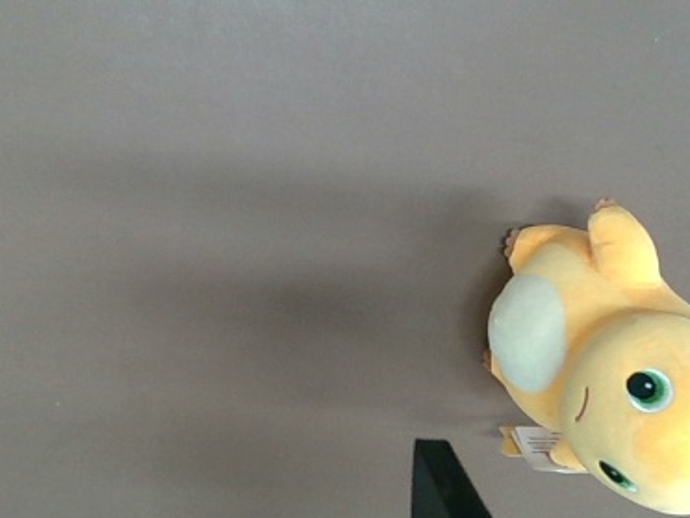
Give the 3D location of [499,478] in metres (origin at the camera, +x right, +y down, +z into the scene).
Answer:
(0.133, 0.189, 0.686)

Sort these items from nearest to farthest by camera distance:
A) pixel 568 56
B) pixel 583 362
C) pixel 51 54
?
pixel 583 362 → pixel 51 54 → pixel 568 56

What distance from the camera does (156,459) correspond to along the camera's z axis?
2.089ft

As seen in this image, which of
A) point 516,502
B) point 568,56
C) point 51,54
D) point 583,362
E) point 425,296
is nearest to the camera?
point 583,362

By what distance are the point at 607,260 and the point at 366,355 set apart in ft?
0.683

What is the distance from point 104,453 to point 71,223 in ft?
0.668

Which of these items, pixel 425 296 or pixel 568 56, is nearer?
pixel 568 56

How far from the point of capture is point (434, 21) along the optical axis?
1.805 feet

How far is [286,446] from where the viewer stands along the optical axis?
2.120 ft

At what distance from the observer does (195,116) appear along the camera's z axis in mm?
552

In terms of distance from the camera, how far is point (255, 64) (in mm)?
545

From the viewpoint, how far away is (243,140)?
0.562m

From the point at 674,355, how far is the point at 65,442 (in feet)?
1.531

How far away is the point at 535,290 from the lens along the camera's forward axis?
54.0cm

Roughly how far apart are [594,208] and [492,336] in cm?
13.3

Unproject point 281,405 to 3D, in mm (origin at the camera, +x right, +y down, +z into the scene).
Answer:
(-55, 123, 634)

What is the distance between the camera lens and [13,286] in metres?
0.577

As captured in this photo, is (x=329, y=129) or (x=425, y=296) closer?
(x=329, y=129)

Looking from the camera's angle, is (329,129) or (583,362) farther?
(329,129)

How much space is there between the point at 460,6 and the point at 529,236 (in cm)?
18.0

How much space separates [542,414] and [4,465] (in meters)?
0.450

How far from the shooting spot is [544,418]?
58.1 centimetres

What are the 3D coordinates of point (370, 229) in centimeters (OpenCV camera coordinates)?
(1.9, -2.4, 59.5)
